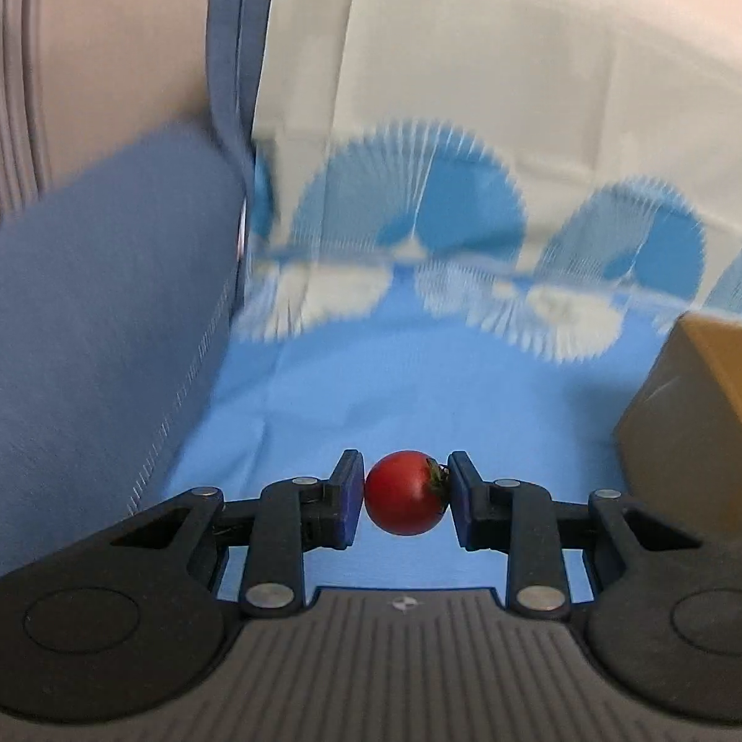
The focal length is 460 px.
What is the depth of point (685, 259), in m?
0.561
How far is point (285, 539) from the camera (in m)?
0.076
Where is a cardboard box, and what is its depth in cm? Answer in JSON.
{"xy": [725, 408], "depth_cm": 25.1}
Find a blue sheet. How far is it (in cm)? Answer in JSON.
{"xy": [434, 383], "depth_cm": 41.3}
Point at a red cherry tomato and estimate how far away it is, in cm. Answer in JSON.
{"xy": [404, 501], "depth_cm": 13.2}
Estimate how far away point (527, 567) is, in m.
0.068
